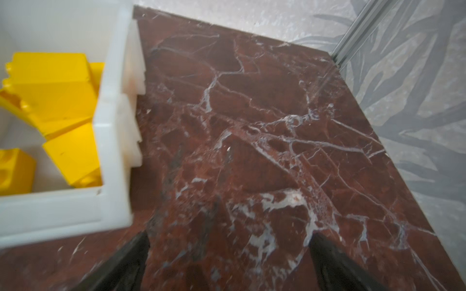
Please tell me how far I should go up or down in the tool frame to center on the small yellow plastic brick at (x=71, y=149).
The gripper's vertical error to the small yellow plastic brick at (x=71, y=149), expressed in its own frame, is 31 mm up.
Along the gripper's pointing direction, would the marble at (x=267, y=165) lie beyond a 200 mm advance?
No.
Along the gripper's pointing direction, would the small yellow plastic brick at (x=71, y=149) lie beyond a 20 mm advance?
Yes.
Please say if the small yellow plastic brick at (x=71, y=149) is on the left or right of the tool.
To bring the tool in line with the small yellow plastic brick at (x=71, y=149), nudge it left.
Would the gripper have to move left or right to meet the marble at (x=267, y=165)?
With respect to the fingers, the marble at (x=267, y=165) is located on the right.
